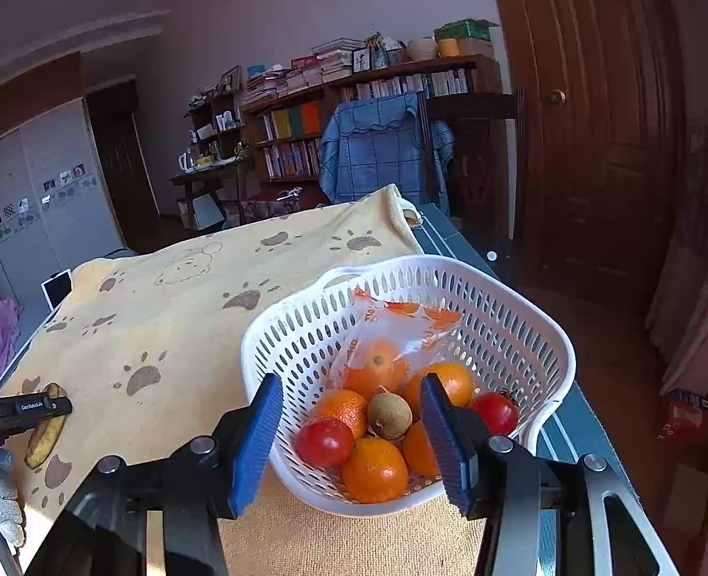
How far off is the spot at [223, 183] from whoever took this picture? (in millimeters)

3065

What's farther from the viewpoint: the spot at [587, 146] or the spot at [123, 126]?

spot at [123, 126]

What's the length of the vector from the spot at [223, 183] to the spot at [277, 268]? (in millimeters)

3098

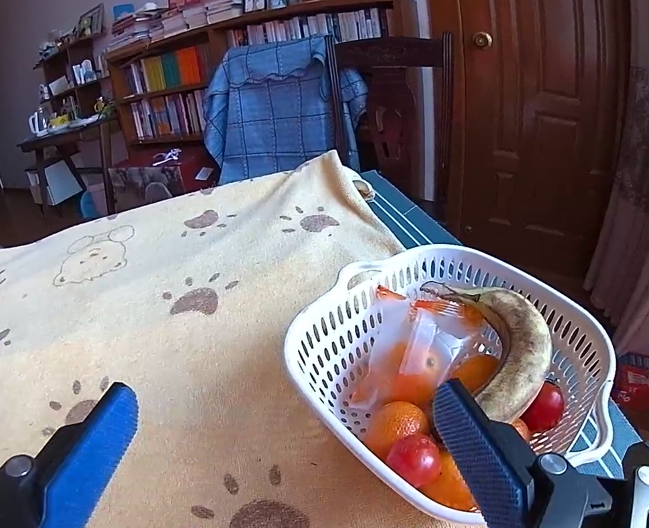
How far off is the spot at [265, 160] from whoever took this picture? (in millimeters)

1396

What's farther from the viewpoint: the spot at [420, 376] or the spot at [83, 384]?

spot at [83, 384]

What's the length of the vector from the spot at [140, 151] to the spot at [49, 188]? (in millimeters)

1385

